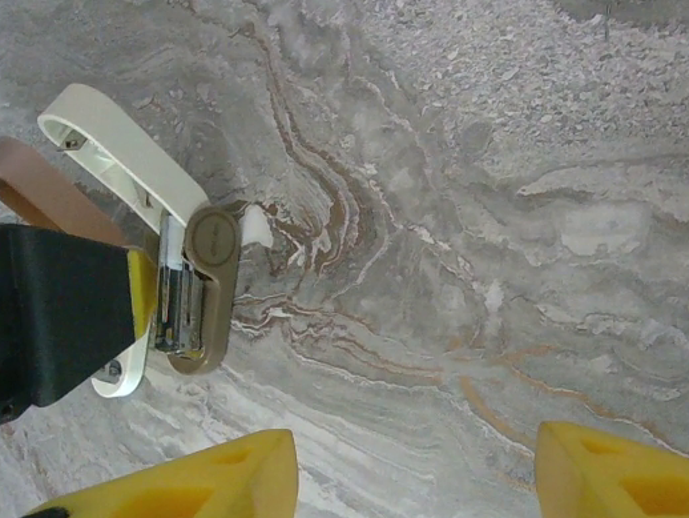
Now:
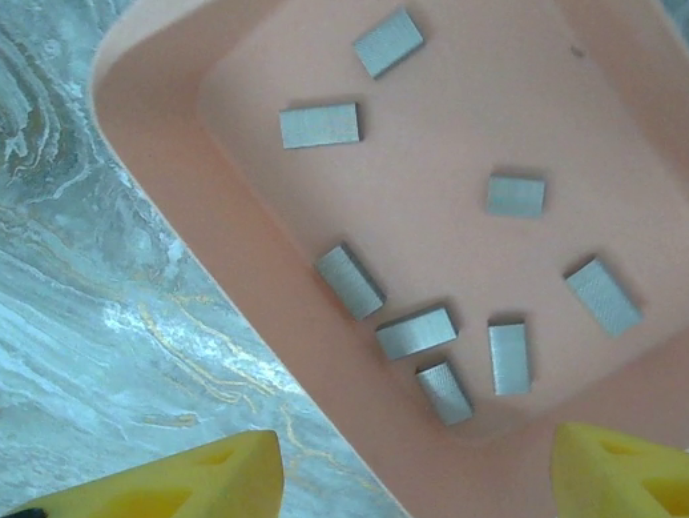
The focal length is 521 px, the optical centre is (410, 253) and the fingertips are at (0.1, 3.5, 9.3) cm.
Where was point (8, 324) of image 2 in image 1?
[319, 447]
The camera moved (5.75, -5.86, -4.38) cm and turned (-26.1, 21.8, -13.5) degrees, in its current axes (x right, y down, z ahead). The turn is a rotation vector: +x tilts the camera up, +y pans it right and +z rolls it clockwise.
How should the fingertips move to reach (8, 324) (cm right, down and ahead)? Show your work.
In image 1: (319, 447)
Lens distortion: small
With the camera's turn undone = (319, 447) rotated by (26.1, -21.8, 13.5) degrees = (78, 156)
Parallax in y = 156 - 324 = -168 px
Pixels from centre = 156 - 253 = -97 px
Depth = (focal length · move down - pixels from centre · move ahead) / parallax = (521 · (-5.86) - (-97) · (-4.38)) / (-168) = (-3053.06 - 424.86) / (-168) = -3477.92 / (-168) = 20.7 cm
Right of the camera ≈ -16.2 cm
Down from the camera ≈ 2.8 cm
Offset = (right, down, depth) - fingertips = (-16.2, 2.8, 20.7) - (0.1, 3.5, 9.3) = (-16.3, -0.7, 11.4) cm
Is that point where the fingertips would close? no
